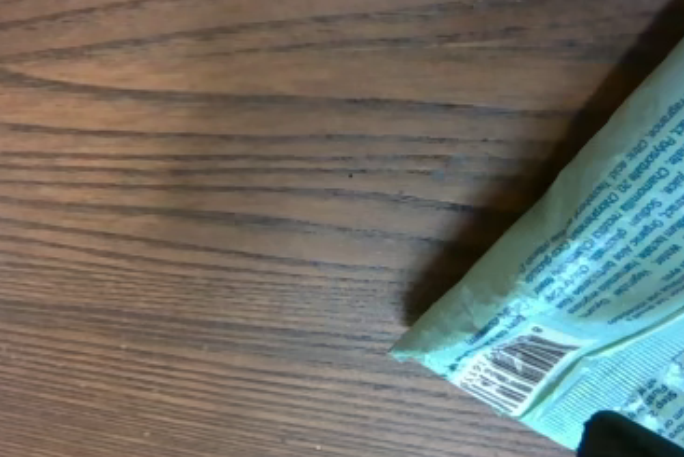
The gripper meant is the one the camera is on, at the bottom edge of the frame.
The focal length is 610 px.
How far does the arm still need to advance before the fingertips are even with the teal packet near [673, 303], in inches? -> 1.1in
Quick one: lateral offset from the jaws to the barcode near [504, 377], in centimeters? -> Right: 4.9cm
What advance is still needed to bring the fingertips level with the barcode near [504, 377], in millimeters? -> 38mm
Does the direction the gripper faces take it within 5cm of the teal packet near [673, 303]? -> Nope
